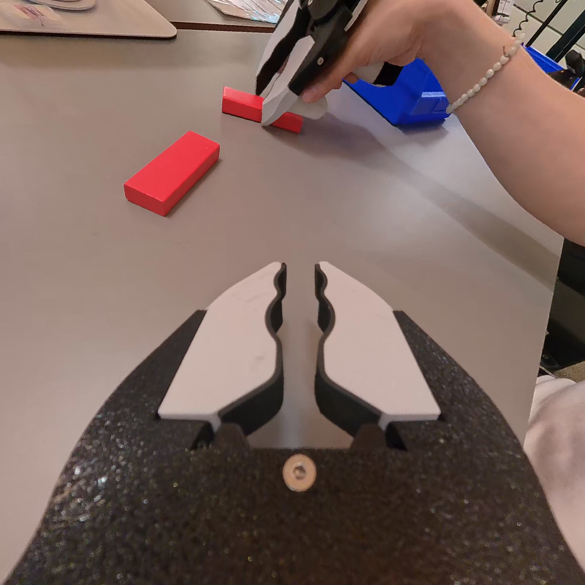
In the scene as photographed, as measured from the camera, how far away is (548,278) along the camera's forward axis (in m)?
0.316

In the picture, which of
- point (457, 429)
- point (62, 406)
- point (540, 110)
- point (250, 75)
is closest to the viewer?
point (457, 429)

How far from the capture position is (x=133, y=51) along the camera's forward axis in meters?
0.306

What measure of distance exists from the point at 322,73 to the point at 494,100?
0.535 feet

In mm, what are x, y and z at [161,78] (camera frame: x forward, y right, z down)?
(295, -142, -233)

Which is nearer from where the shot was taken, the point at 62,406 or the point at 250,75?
the point at 62,406

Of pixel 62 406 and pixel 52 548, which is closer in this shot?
pixel 52 548

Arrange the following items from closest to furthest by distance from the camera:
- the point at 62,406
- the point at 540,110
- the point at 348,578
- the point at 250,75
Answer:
the point at 348,578 < the point at 62,406 < the point at 540,110 < the point at 250,75

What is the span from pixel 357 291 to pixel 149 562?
3.41 inches

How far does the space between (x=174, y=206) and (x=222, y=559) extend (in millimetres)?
214

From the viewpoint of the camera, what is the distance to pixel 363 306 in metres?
0.095

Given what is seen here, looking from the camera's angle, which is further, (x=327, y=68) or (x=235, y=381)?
(x=327, y=68)

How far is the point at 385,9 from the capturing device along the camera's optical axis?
0.225m

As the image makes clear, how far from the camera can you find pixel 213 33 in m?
0.393

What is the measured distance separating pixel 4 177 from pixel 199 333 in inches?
8.17

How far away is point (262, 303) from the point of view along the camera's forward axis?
9.8 centimetres

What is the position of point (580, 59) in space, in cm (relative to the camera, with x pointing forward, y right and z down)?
(80.8, 91.0, -73.7)

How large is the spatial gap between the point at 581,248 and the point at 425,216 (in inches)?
36.42

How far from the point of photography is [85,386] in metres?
0.138

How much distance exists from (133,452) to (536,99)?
1.202ft

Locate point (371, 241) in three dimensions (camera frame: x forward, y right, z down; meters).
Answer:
(0.258, 0.077, -0.050)

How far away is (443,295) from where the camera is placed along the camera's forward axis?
248mm

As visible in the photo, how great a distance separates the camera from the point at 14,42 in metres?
0.254
